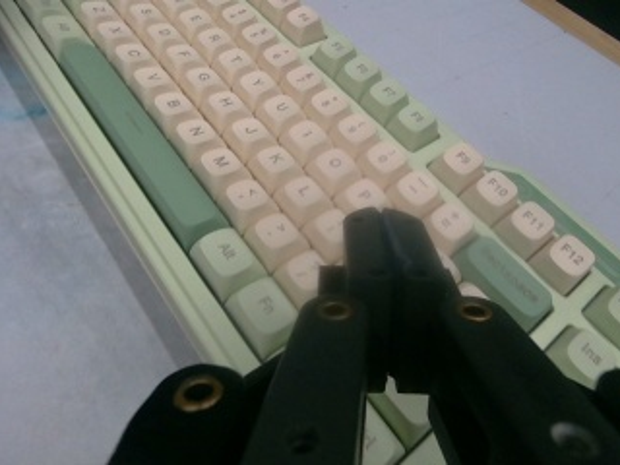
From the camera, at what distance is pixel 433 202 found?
0.16 meters

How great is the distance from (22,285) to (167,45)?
0.12m

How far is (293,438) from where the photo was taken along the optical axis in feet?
0.16

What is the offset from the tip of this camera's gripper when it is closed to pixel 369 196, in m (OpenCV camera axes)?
(0.005, -0.020, 0.051)

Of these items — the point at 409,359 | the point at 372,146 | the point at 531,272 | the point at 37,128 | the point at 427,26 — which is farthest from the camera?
the point at 427,26

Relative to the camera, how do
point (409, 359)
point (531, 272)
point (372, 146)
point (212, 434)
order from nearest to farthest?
point (212, 434) → point (409, 359) → point (531, 272) → point (372, 146)

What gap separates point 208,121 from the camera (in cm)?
18.5

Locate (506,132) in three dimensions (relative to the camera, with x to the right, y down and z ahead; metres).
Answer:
(0.121, -0.061, 0.249)

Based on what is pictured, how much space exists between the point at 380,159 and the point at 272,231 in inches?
2.18

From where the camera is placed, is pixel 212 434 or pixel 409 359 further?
pixel 409 359

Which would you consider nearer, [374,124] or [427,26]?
[374,124]

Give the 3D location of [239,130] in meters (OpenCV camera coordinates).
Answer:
(-0.028, -0.041, 0.174)

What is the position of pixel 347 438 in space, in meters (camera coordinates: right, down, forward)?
(0.005, 0.024, 0.049)

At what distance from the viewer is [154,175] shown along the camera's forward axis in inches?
6.23

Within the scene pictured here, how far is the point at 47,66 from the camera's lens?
194mm

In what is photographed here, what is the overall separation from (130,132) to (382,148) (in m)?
0.10

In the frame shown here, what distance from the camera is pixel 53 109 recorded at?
186 mm

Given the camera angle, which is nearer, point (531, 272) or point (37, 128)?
point (531, 272)

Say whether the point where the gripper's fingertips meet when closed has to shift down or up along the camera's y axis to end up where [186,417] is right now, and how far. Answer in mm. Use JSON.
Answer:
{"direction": "down", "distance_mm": 18}

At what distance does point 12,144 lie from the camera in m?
0.19

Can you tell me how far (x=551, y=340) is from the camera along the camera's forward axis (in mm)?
141

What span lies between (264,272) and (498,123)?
19.1cm

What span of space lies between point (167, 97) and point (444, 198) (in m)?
0.12

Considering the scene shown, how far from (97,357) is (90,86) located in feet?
0.36

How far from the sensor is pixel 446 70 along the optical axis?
27.8 cm

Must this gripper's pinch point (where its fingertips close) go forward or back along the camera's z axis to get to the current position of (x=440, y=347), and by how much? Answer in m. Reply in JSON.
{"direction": "back", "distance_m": 0.040}

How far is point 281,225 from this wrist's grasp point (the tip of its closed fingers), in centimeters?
5.0
